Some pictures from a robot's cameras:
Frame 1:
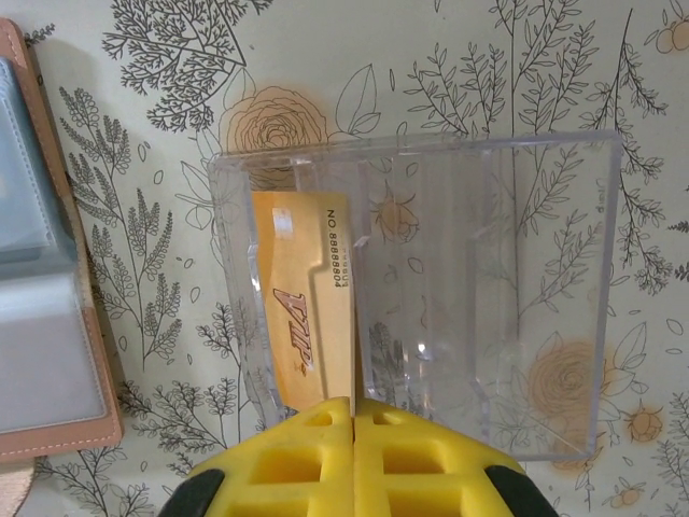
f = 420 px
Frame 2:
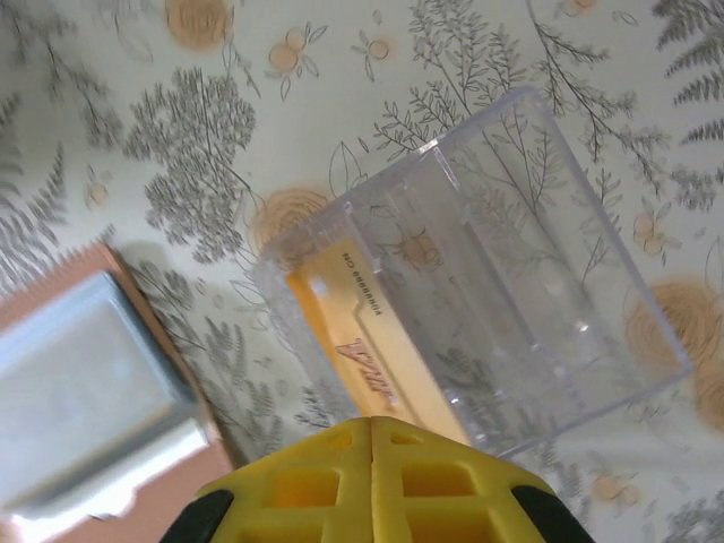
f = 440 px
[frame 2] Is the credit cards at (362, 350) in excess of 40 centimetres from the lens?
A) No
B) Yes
A
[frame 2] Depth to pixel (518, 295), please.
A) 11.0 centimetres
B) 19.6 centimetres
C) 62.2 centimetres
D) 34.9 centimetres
B
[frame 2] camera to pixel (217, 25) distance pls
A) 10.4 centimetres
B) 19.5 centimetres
B
